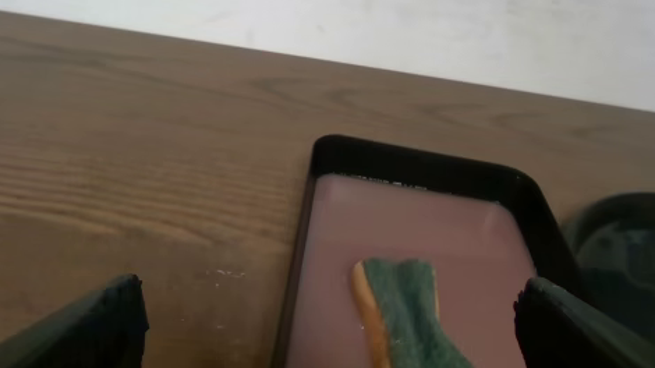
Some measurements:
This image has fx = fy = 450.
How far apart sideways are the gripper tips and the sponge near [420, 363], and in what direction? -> 45 millimeters right
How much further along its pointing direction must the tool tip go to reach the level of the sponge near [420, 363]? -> 84 millimeters
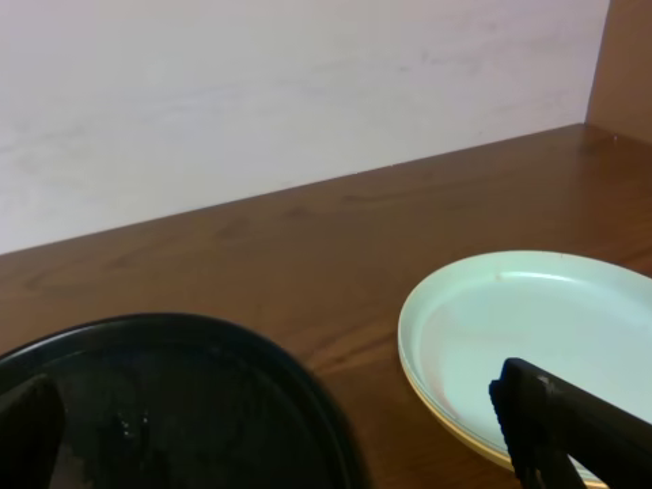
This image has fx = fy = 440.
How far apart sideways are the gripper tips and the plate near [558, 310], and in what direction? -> 206 millimeters right
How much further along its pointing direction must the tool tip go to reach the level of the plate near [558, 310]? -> 192 millimeters
